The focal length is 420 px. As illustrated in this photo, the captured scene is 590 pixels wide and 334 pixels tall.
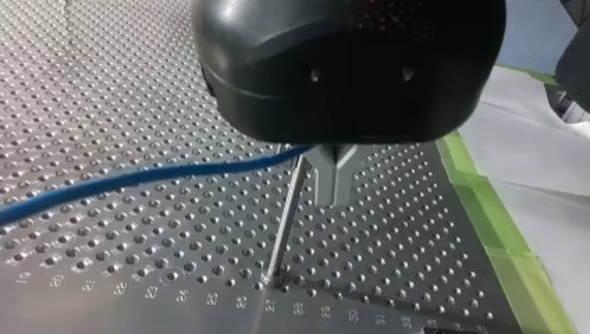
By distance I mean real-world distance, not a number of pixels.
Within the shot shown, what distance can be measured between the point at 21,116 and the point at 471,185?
0.461 metres

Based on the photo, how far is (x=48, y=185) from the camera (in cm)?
33.7

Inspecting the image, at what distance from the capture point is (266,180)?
401 mm

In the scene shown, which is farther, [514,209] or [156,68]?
[156,68]

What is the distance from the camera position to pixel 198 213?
13.69 inches

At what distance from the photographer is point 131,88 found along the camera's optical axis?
1.571 ft

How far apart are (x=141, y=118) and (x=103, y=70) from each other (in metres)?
0.112

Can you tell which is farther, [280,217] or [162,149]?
[162,149]

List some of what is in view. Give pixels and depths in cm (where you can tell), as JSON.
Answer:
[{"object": "thin upright post", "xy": [283, 223], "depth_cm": 27.8}, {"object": "blue cable", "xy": [139, 180]}]

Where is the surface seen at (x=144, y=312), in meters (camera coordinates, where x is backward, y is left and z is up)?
(-0.270, 0.099, -0.084)

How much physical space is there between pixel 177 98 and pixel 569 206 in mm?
468

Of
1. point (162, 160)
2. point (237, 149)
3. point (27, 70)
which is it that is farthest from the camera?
point (27, 70)

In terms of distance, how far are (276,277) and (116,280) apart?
4.26 inches

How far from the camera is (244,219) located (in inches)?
13.93

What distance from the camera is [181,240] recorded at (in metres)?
0.322

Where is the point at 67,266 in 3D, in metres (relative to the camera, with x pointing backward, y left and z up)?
(-0.284, 0.156, -0.058)

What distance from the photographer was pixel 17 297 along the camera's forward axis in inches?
10.22

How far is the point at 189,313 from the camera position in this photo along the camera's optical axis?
27.6 centimetres
